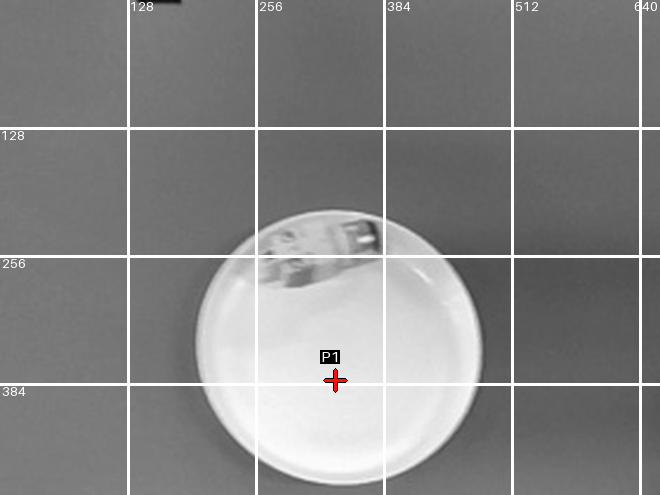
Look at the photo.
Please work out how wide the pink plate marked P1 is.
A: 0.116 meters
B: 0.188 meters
B
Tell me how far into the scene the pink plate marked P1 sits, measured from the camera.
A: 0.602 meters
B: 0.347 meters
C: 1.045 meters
A
